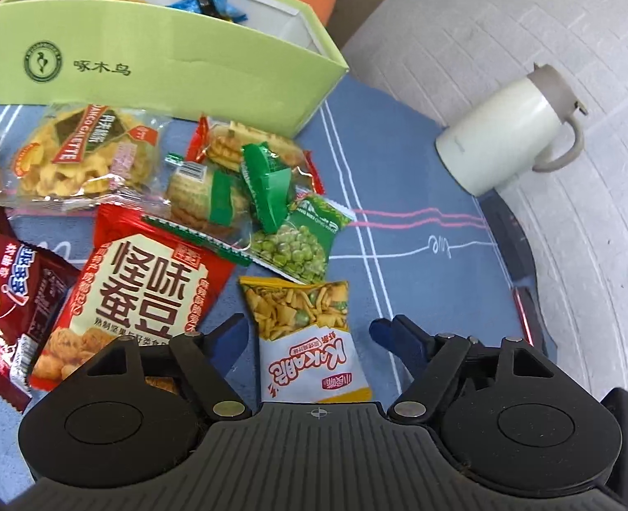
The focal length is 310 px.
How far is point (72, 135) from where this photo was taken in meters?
0.126

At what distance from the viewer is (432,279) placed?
0.958ft

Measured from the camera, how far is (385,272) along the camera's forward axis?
0.846ft

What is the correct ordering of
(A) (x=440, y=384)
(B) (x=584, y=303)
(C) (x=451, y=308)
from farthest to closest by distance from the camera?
(B) (x=584, y=303), (C) (x=451, y=308), (A) (x=440, y=384)

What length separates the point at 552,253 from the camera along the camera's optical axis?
0.414 m

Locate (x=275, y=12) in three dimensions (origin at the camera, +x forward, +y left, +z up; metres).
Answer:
(0.262, 0.044, 0.267)

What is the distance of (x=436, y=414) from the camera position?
62 millimetres

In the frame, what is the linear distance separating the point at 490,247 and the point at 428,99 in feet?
1.367

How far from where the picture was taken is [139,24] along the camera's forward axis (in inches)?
4.99

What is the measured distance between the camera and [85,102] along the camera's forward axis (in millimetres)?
161

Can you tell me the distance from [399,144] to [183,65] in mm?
305

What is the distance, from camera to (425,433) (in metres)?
0.053

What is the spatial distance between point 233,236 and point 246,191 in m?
0.032

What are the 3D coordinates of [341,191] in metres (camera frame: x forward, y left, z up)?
(0.275, -0.025, 0.058)

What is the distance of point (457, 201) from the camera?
0.415 meters

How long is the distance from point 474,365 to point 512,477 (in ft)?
0.169

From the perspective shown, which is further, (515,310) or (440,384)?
(515,310)

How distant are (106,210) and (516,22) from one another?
2.528 feet

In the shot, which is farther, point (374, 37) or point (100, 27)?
point (374, 37)

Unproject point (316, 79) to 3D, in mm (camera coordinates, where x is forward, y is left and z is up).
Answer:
(206, -1, 132)

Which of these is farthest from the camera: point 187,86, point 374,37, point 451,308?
point 374,37

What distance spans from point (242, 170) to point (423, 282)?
19.5 cm

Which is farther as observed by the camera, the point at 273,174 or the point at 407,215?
the point at 407,215
